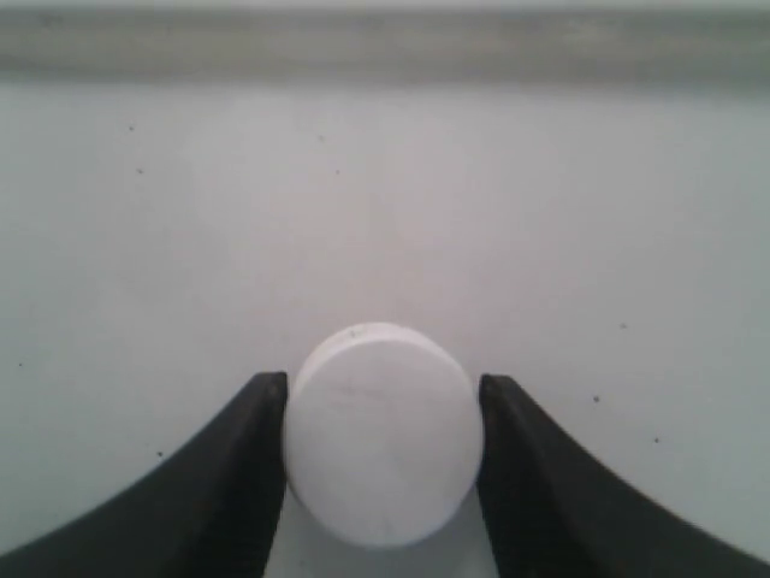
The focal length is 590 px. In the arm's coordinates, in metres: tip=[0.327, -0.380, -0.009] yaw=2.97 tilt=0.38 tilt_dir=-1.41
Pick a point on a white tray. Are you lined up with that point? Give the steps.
White tray: at (385, 181)
Where the gripper would land: (400, 397)
Gap right in the picture ≈ -0.004 m
Gap up in the picture ≈ 0.052 m
Picture right, in the arm's axes = (cos(yaw), sin(yaw)) = (cos(2.97), sin(2.97)) = (-0.985, 0.171)
Picture up, in the arm's axes = (-sin(yaw), cos(yaw)) = (-0.171, -0.985)
Move = gap right × picture right + gap up × picture up = -0.004 × (-0.985, 0.171) + 0.052 × (-0.171, -0.985) = (-0.005, -0.052) m
New position = tip + move = (0.327, -0.380) + (-0.005, -0.052) = (0.322, -0.432) m
Distance to move = √((-0.005)² + (-0.052)²) = 0.052 m
Lined up (within 0.02 m)? 0.052 ≥ 0.02, so no
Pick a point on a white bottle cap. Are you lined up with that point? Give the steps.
White bottle cap: at (383, 446)
Where the gripper would land: (400, 397)
Gap right in the picture ≈ 0.002 m
Gap up in the picture ≈ 0.002 m
Picture right, in the arm's axes = (cos(yaw), sin(yaw)) = (cos(2.97), sin(2.97)) = (-0.985, 0.171)
Picture up, in the arm's axes = (-sin(yaw), cos(yaw)) = (-0.171, -0.985)
Move = gap right × picture right + gap up × picture up = 0.002 × (-0.985, 0.171) + 0.002 × (-0.171, -0.985) = (-0.002, -0.002) m
New position = tip + move = (0.327, -0.380) + (-0.002, -0.002) = (0.325, -0.382) m
Distance to move = √((-0.002)² + (-0.002)²) = 0.003 m
Lined up (within 0.02 m)? 0.003 < 0.02, so yes
